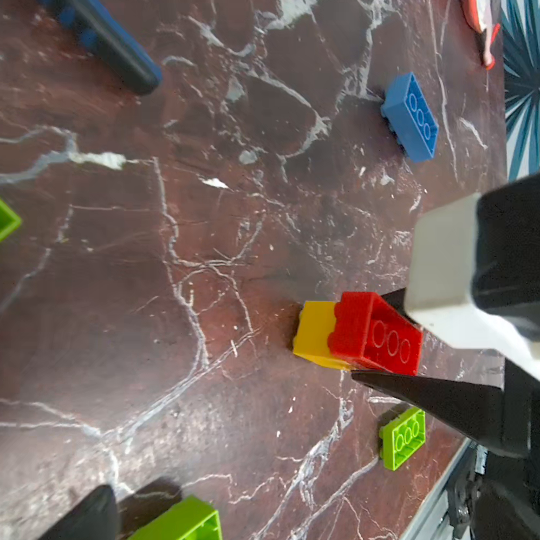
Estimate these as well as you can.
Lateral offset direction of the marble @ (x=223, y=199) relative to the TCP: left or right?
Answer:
Pretty sure it's left.
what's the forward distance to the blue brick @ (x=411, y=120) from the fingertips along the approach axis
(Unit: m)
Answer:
0.266 meters more.
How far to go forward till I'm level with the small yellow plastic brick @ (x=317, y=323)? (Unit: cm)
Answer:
Still 12.1 centimeters.
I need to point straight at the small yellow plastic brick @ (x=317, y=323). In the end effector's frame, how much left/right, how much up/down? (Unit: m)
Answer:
The gripper should go 0.012 meters to the right and 0.024 meters down.
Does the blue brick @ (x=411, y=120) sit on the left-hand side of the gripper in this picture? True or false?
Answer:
False.
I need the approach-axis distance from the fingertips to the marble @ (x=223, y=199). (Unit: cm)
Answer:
Approximately 12.4 centimeters.
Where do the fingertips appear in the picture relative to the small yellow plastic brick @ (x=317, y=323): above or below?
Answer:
The fingertips appear below the small yellow plastic brick @ (x=317, y=323) in the picture.
